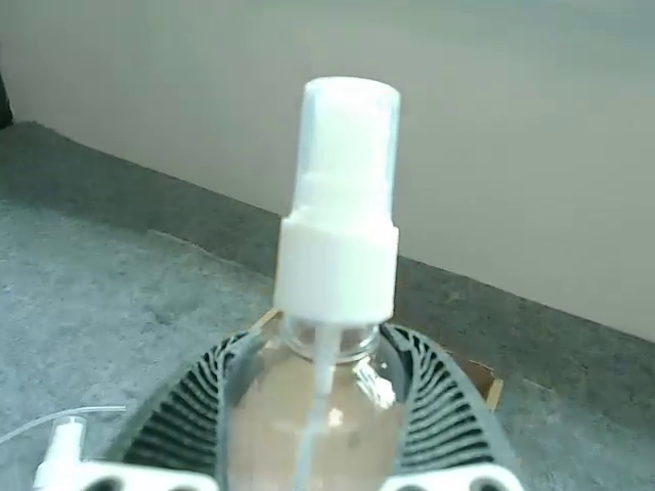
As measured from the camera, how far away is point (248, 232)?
46.4cm

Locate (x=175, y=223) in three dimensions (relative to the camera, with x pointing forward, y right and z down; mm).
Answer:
(466, -165, -23)

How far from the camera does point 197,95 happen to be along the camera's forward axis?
47.4cm

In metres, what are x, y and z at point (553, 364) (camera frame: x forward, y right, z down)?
(0.354, 0.164, 0.091)

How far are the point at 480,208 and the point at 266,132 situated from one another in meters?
0.22

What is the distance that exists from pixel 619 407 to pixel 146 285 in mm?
375

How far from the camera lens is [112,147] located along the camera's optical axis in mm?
571

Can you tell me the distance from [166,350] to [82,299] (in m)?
0.09

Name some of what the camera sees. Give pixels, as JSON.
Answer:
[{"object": "clear bottle", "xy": [317, 425]}]

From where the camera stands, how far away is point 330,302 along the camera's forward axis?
3.59 inches

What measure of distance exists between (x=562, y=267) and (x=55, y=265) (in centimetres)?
43.2

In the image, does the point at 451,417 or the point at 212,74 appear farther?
the point at 212,74

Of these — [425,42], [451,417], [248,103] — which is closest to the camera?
[451,417]

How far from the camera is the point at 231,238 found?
452 millimetres

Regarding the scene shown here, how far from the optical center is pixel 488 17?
1.066 ft

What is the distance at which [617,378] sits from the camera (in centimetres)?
34.8

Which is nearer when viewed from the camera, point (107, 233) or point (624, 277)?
point (624, 277)

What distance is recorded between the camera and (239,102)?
45.4 centimetres
